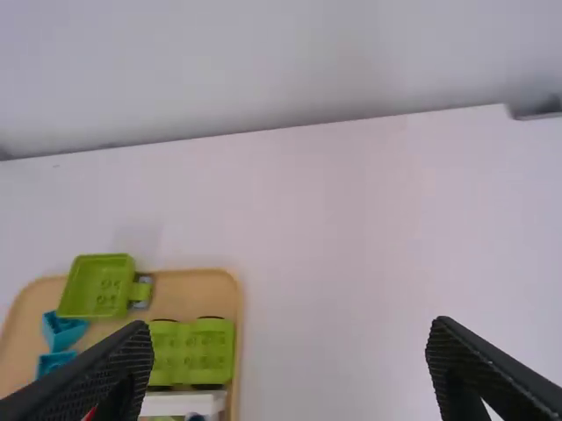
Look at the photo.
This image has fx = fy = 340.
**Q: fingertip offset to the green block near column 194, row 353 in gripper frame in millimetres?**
You'd move 87 mm left, 180 mm down and 154 mm forward.

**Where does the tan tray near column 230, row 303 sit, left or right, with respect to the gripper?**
Left.

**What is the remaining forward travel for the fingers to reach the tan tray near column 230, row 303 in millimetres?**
Approximately 204 mm.

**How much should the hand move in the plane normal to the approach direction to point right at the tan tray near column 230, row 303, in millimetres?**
To center the tan tray near column 230, row 303 on the tool axis, the gripper moves 60 mm left and 163 mm down.

